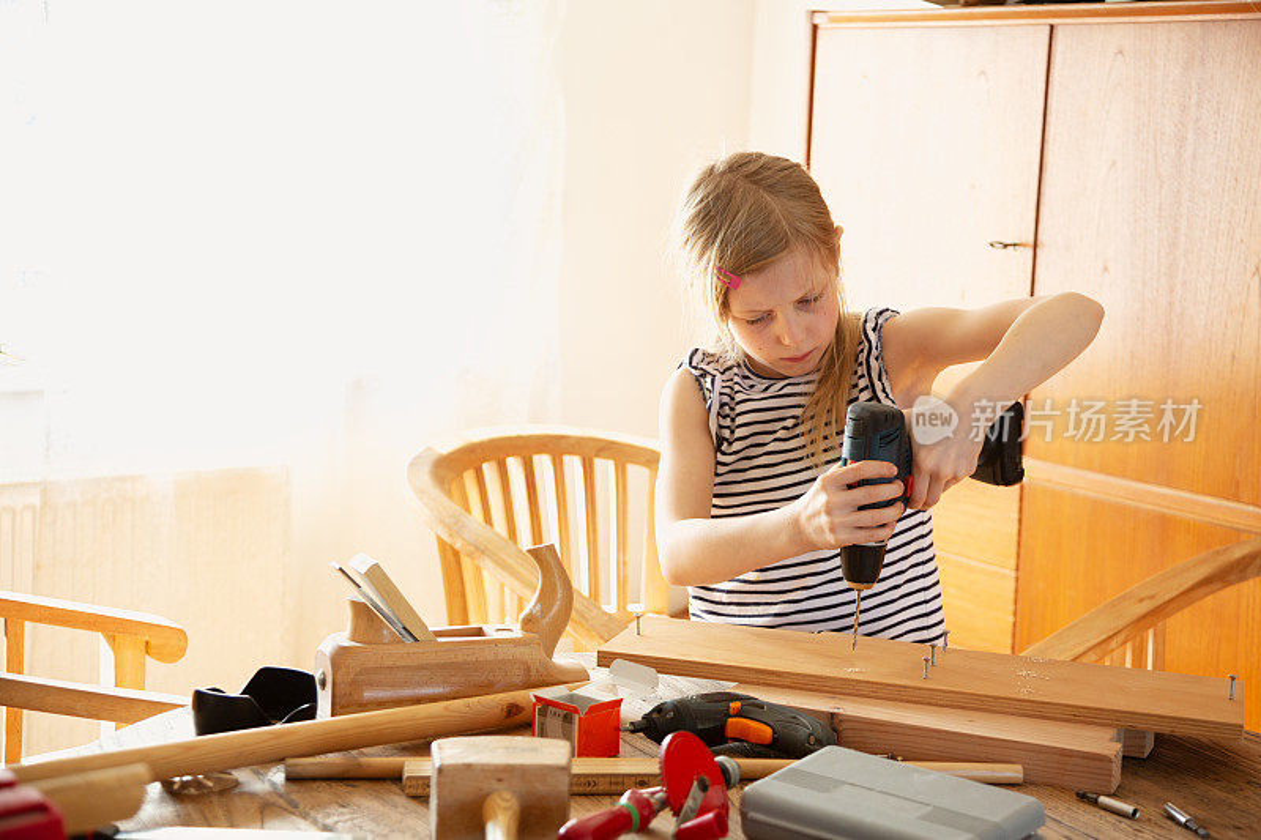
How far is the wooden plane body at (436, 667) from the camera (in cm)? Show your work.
Endpoints: (318, 708), (587, 670)
Real size ≈ 27.4 cm
Apparent size = √((587 - 318)² + (708 - 670)²) = 272 px
Focal length ≈ 1310 px
Distance = focal length × real size / apparent size = 1310 × 27.4 / 272 = 132.0 cm
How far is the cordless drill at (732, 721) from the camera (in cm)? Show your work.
Endpoints: (630, 722), (836, 743)
Real size ≈ 20.2 cm
Apparent size = √((836 - 630)² + (743 - 722)²) = 207 px
Distance = focal length × real size / apparent size = 1310 × 20.2 / 207 = 127.8 cm
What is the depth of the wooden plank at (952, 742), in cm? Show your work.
Endpoints: (735, 688), (1116, 740)
Real size ≈ 37.6 cm
Apparent size = √((1116 - 735)² + (740 - 688)²) = 385 px
Distance = focal length × real size / apparent size = 1310 × 37.6 / 385 = 127.9 cm
